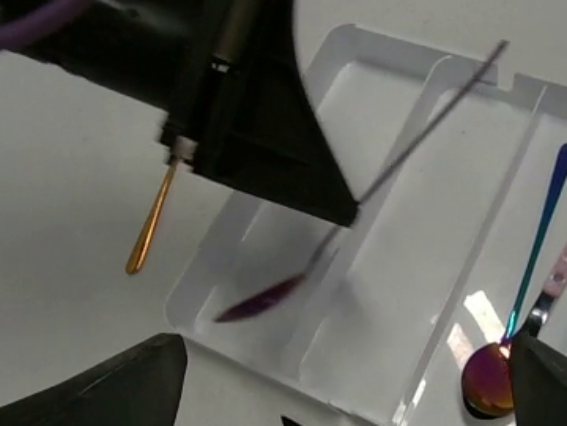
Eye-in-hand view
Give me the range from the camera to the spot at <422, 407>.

37.7 cm

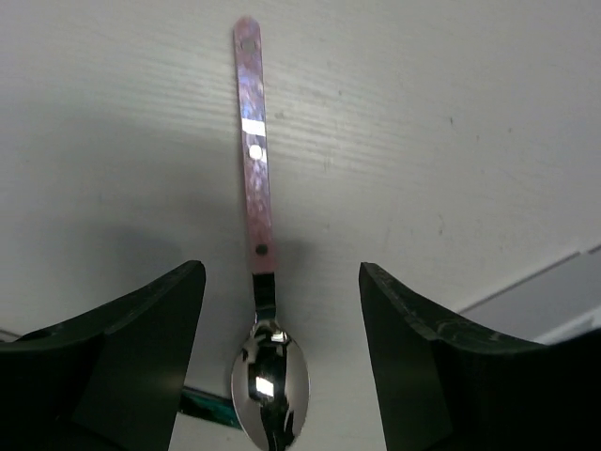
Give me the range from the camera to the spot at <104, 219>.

17.3 cm

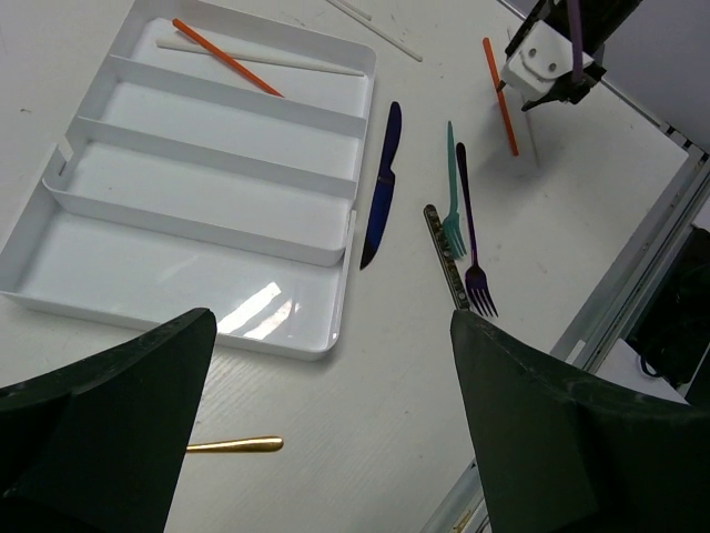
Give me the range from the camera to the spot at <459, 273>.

44.3 cm

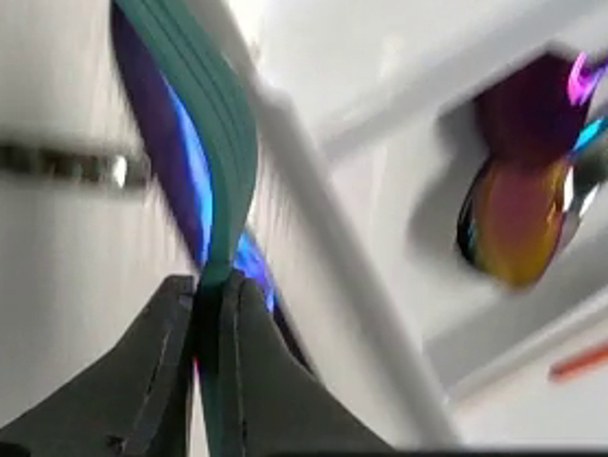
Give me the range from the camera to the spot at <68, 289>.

25.9 cm

